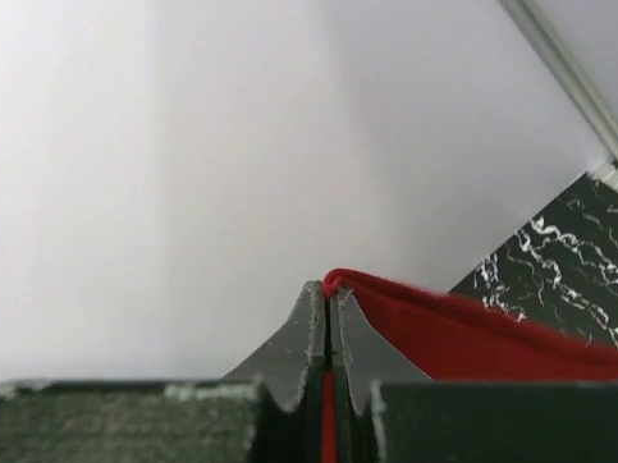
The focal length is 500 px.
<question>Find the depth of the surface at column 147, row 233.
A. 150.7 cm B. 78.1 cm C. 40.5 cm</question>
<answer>B. 78.1 cm</answer>
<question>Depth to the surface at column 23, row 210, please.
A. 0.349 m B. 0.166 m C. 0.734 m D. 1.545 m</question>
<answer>C. 0.734 m</answer>
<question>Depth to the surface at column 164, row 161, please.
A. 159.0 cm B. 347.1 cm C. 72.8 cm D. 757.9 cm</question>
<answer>C. 72.8 cm</answer>
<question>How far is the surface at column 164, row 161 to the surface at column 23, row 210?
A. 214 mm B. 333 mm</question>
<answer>A. 214 mm</answer>
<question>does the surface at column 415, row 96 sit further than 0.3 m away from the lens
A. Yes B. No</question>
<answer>A. Yes</answer>
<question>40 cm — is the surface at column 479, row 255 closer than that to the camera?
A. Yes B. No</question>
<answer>B. No</answer>
